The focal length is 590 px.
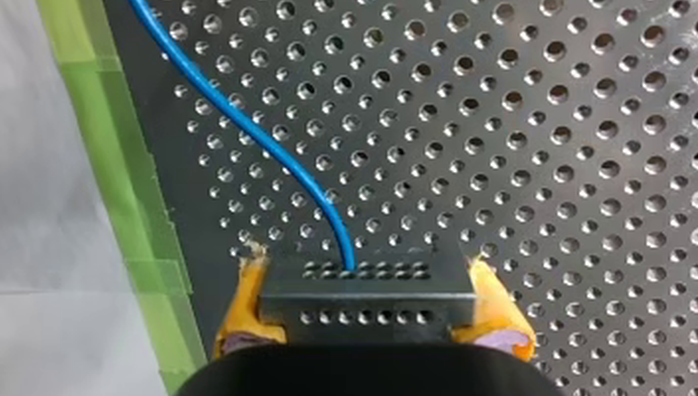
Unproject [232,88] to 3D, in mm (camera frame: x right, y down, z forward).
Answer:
(-61, -57, 313)

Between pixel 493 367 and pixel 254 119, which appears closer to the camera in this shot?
pixel 493 367

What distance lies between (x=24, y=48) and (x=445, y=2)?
0.773 ft

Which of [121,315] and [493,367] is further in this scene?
[121,315]

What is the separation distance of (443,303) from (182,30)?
247 mm

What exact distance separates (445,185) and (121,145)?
187 millimetres

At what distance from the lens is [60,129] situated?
14.02 inches

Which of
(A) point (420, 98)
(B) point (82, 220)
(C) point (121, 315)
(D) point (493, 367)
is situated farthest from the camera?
(C) point (121, 315)

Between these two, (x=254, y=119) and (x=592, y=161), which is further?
(x=254, y=119)

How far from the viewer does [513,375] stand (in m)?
0.081

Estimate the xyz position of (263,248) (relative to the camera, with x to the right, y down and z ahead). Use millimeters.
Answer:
(-50, 30, 353)

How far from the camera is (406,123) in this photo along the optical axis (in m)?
0.298

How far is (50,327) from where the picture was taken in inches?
17.38

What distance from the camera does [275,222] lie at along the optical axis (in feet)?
1.128

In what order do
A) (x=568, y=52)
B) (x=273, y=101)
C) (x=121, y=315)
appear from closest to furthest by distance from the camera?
(x=568, y=52)
(x=273, y=101)
(x=121, y=315)

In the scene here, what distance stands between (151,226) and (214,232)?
0.042 meters

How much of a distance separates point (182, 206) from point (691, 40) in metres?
0.274

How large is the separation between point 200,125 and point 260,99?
0.040 metres

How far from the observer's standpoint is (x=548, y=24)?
0.262 metres

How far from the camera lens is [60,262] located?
0.407 m

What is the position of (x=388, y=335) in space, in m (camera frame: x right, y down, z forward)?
(0.007, 0.026, 0.112)

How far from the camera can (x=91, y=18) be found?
31.6cm

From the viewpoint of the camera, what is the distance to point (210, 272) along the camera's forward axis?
37.3 cm
